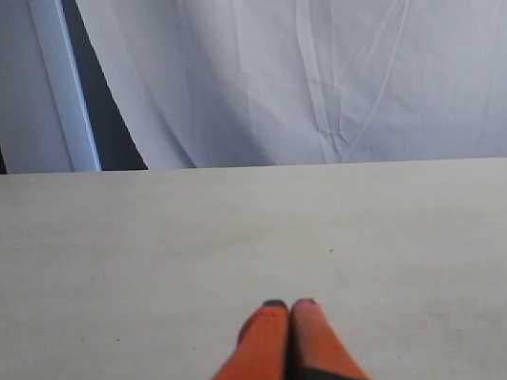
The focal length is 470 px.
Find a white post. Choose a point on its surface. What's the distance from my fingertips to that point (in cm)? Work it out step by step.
Where the fingertips would meet: at (293, 333), depth ≈ 12.0 cm
White post: at (69, 86), depth ≈ 73.4 cm
Forward = object depth − fingertip depth = 73.4 − 12.0 = 61.4 cm
Right of the fingertips ≈ -33.9 cm
Down from the fingertips ≈ -22.0 cm
Distance = √(forward² + right² + down²) = √(61.4² + (-33.9)² + (-22.0)²) = 73.5 cm
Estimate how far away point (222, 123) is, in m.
0.788
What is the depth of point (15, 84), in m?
0.725
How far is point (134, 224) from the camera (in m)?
0.537
